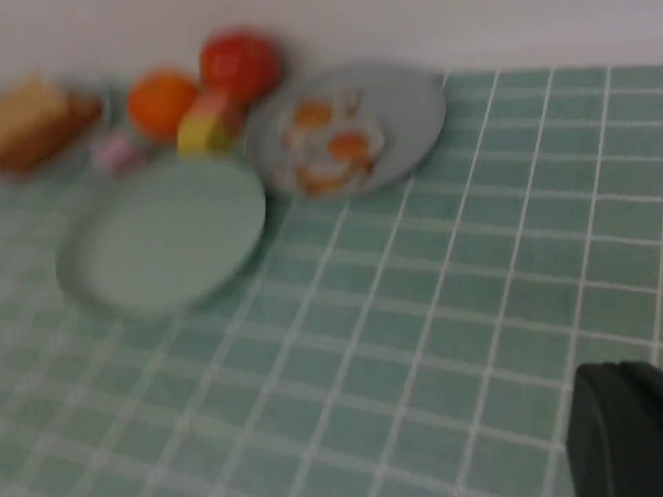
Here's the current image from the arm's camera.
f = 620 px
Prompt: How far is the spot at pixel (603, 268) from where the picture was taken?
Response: 42.1 centimetres

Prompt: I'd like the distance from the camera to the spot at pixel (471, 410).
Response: 38.8 centimetres

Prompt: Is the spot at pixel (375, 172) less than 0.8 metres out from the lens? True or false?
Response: True

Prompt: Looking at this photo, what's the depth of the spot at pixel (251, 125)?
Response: 60.9 centimetres

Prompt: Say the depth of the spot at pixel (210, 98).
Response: 62.0 centimetres

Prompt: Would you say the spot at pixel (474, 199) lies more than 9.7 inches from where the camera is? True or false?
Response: True

